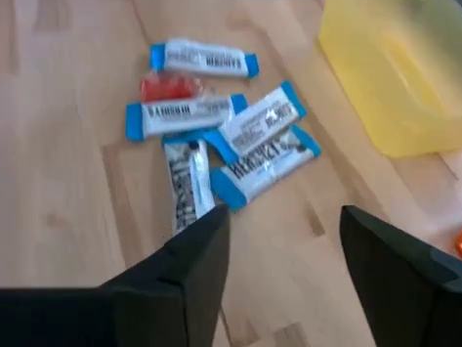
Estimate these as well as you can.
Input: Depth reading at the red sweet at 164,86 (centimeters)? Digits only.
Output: 24.3
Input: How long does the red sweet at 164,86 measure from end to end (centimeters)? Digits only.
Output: 4.6
